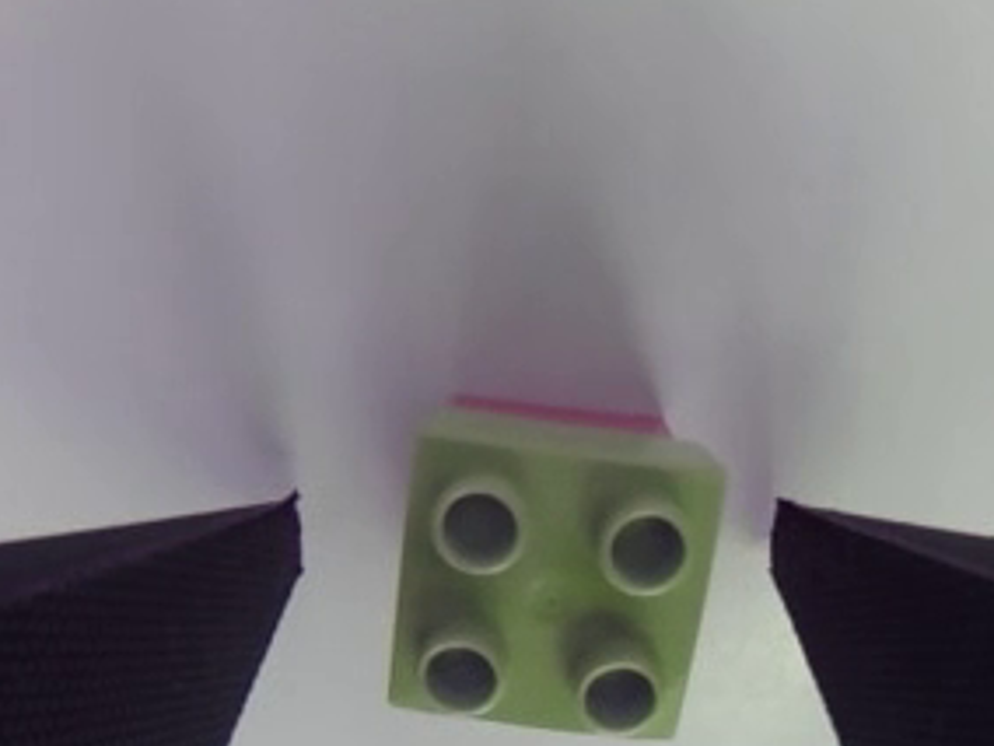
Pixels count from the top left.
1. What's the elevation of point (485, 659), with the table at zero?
Its height is 4.2cm.
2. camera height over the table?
It's 11.4cm up.
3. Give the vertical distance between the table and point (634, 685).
Its height is 4.2cm.
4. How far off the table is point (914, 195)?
Its height is 0.0cm.
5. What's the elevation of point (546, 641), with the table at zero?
It's 4.0cm up.
